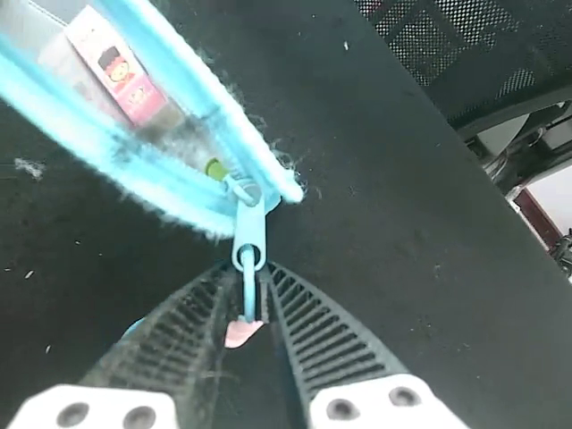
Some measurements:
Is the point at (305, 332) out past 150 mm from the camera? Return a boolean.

false

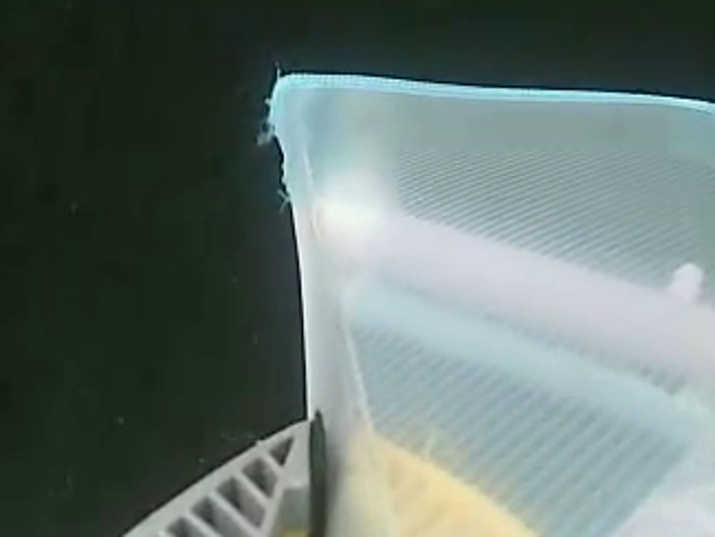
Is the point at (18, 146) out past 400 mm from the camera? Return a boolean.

false

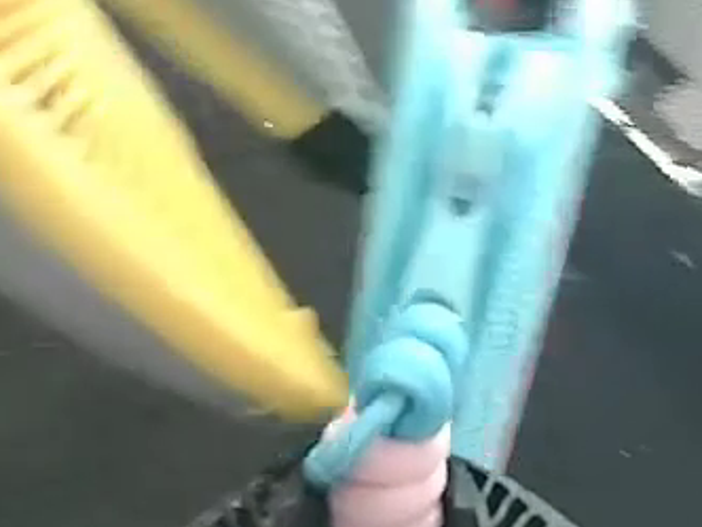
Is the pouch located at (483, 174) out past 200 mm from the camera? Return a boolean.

false

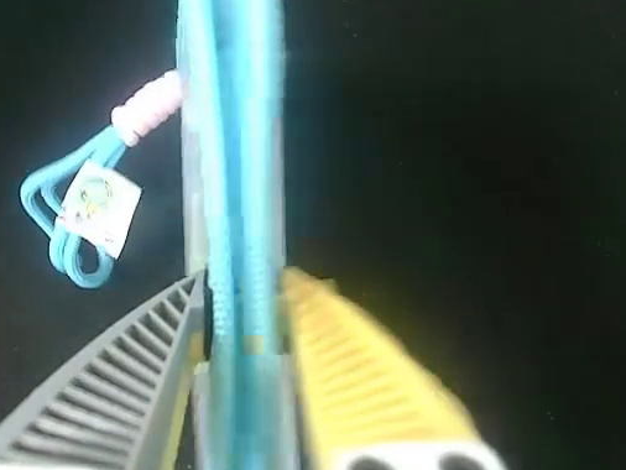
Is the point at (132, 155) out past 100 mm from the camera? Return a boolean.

true

